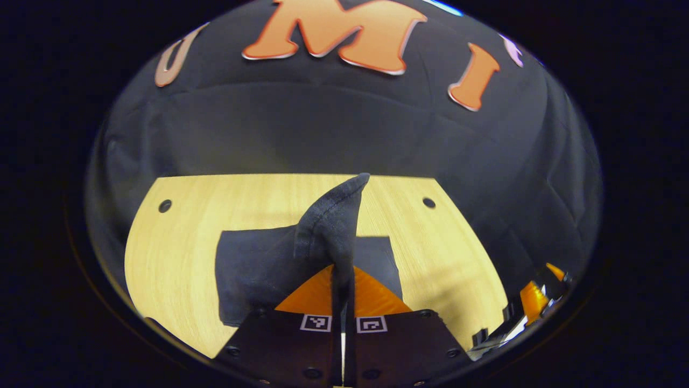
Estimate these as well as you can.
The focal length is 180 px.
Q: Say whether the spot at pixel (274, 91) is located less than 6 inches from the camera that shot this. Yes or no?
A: no
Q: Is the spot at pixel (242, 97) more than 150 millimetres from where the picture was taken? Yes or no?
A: yes
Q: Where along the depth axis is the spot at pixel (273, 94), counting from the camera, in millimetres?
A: 337
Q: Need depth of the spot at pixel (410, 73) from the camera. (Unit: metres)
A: 0.294
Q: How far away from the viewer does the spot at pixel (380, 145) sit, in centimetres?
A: 50.2
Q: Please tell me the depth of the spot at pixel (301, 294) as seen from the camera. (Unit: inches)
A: 3.9
